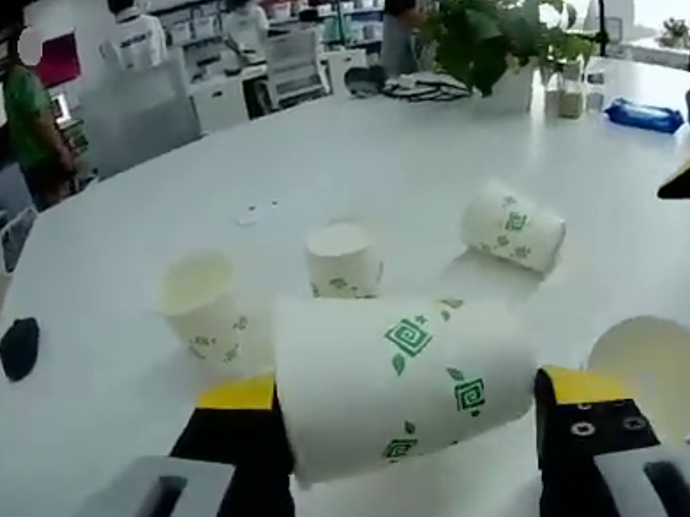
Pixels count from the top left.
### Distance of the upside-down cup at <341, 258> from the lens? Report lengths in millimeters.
256mm

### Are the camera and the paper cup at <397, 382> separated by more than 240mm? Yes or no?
no

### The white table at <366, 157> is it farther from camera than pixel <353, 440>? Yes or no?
yes

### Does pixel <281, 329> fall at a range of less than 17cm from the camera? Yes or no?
yes

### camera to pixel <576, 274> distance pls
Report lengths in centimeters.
29.8cm

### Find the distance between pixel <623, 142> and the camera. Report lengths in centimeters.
50.9cm

